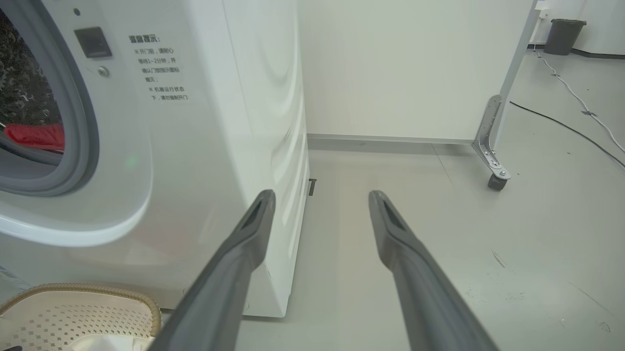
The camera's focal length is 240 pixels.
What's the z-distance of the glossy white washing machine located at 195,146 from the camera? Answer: about 198 millimetres
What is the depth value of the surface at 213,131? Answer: about 187 millimetres
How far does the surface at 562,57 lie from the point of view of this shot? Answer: about 1860 millimetres
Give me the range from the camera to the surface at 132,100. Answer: about 193 millimetres
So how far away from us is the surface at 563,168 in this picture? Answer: about 738 millimetres
